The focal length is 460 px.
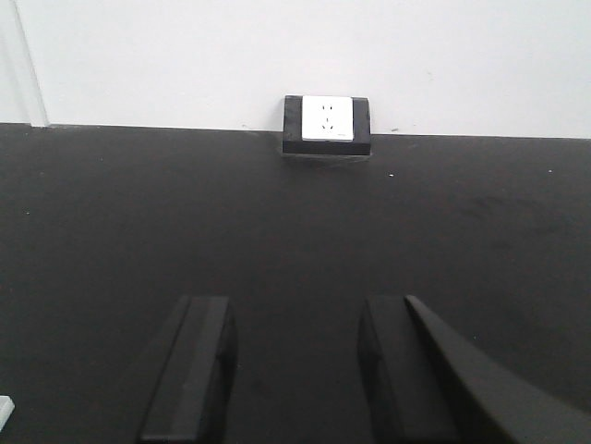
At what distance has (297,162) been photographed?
2.396 feet

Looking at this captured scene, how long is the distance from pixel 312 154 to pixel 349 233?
0.214 metres

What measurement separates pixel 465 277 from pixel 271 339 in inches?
9.18

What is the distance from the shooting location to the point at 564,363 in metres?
0.422

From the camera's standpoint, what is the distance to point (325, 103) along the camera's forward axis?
76.8 centimetres

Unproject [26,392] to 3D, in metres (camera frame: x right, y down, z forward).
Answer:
(-0.223, 0.153, 0.382)

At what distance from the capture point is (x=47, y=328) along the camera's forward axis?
43.8 centimetres

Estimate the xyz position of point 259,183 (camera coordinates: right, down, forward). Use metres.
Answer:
(-0.052, -0.036, 0.671)

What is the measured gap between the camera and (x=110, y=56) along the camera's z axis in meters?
0.753

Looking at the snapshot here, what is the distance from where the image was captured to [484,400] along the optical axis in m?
0.073

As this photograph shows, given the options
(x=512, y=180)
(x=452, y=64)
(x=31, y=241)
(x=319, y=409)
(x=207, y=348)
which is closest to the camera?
(x=207, y=348)

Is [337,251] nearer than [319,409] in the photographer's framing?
No

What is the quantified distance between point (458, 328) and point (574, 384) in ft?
0.341

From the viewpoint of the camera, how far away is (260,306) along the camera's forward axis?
47.0 cm

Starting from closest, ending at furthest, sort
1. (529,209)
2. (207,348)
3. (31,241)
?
(207,348)
(31,241)
(529,209)

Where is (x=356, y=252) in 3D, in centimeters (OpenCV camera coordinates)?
(7.4, 5.3, 54.6)

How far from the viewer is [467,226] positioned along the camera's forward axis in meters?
0.598

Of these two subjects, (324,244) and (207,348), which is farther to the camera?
(324,244)

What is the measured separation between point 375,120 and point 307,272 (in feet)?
1.302

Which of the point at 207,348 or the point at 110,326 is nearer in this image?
the point at 207,348

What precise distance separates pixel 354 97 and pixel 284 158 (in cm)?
16.5

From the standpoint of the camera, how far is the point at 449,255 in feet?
1.790

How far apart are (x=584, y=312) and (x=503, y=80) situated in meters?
0.442
